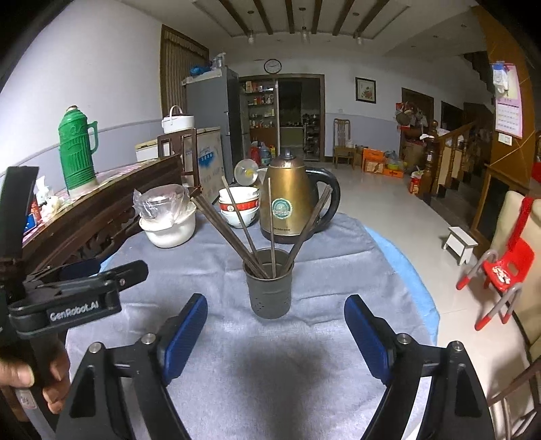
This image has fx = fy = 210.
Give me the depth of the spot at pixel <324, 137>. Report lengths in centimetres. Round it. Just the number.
409

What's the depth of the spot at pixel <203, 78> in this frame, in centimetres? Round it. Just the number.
216

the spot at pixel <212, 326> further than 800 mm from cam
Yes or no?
no

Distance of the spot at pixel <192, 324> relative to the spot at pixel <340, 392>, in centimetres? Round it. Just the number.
25

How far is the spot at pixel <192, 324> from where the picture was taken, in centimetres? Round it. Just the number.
10

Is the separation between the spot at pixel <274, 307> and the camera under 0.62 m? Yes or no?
yes

